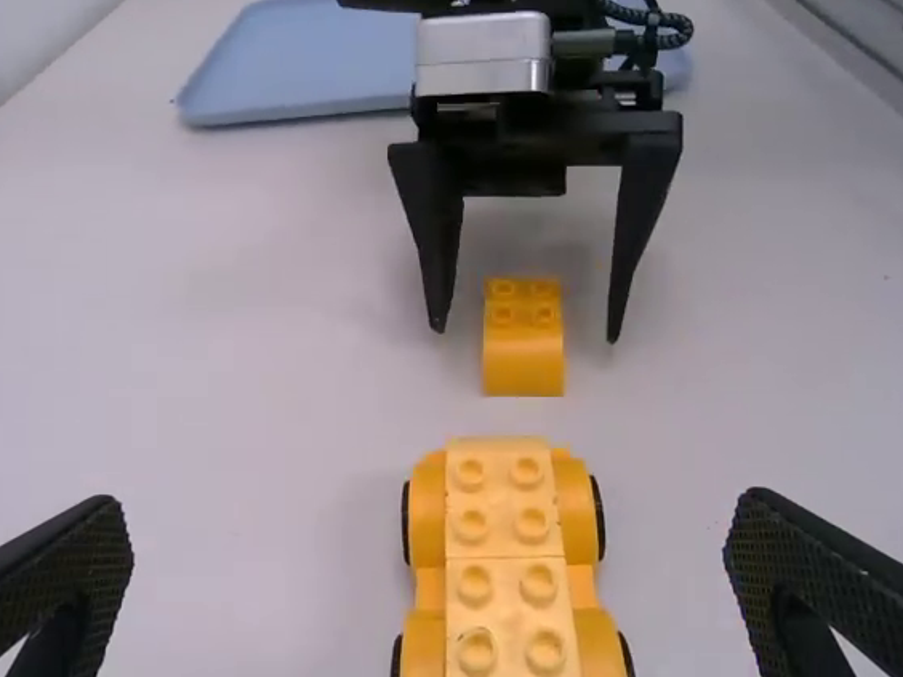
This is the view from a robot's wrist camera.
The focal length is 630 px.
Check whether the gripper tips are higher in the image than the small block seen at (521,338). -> no
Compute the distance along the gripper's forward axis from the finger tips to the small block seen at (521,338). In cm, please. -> 14.3
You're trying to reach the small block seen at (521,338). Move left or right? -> right
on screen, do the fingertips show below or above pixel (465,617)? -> above
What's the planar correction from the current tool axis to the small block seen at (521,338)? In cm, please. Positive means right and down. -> [3.6, 4.8]
